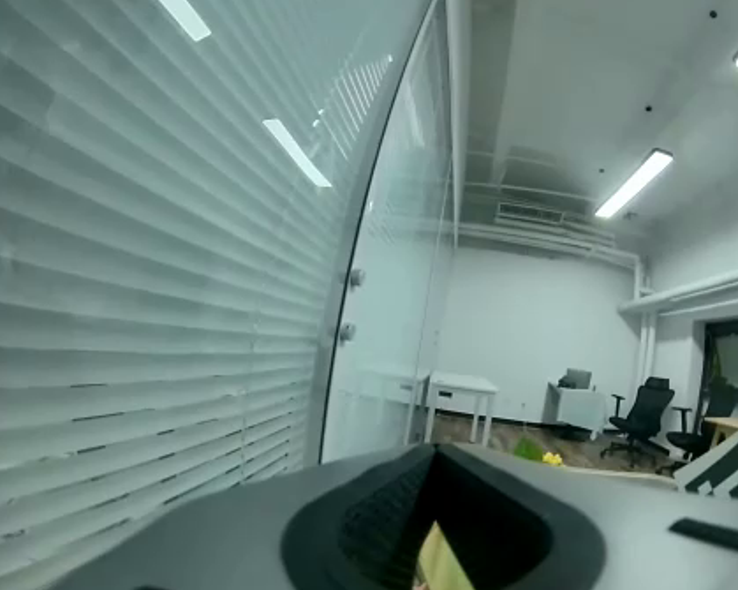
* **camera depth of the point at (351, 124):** 0.40 metres
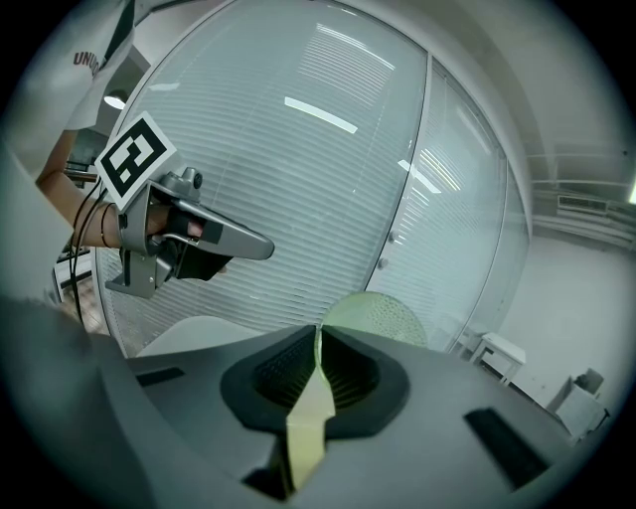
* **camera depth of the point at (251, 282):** 0.43 metres
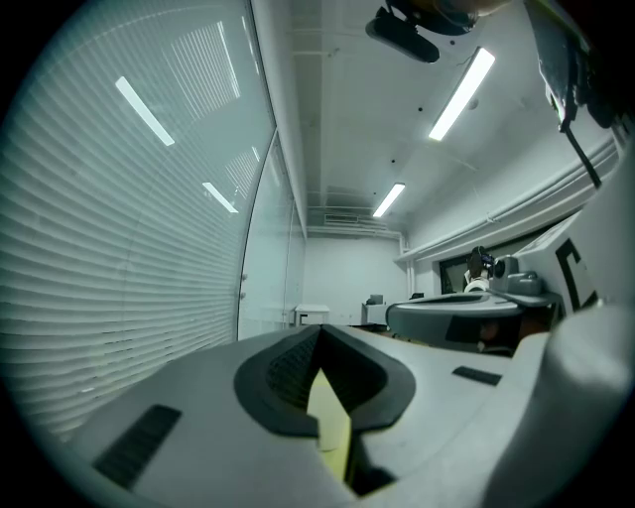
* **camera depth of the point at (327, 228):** 3.50 metres
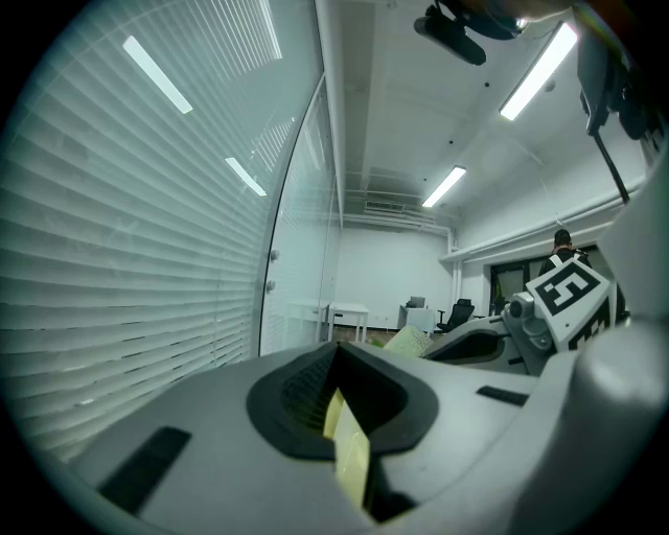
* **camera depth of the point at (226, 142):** 0.22 metres
